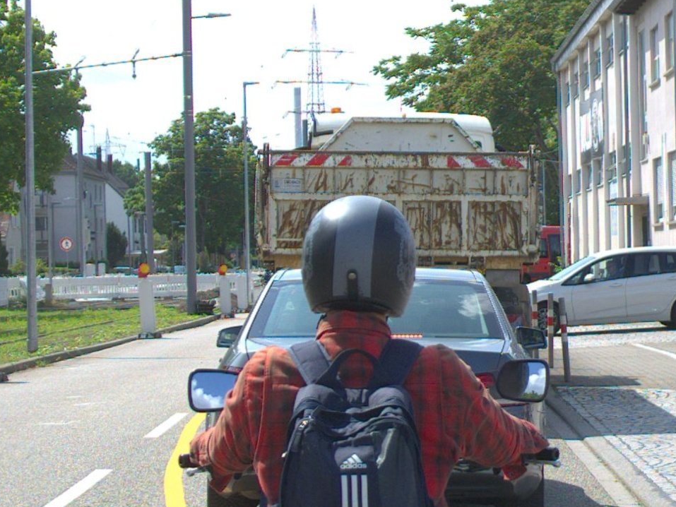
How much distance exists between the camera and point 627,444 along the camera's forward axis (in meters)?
19.2

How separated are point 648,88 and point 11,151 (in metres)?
24.5

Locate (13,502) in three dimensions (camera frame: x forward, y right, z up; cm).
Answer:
(1525, -203, -155)

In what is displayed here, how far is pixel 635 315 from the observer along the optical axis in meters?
46.0

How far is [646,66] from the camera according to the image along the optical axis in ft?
206

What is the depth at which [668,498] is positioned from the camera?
49.8 feet

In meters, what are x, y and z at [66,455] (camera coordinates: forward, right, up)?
(18.52, -2.06, -1.53)

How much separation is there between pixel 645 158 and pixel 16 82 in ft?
80.2

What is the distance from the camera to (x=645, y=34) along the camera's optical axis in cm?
5935

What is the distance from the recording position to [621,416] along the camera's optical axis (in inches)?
878

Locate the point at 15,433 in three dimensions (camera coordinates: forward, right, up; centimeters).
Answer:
(2124, -281, -156)

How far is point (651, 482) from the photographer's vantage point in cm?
1615

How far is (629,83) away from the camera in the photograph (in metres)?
67.8

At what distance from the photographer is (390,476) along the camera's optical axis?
4587mm
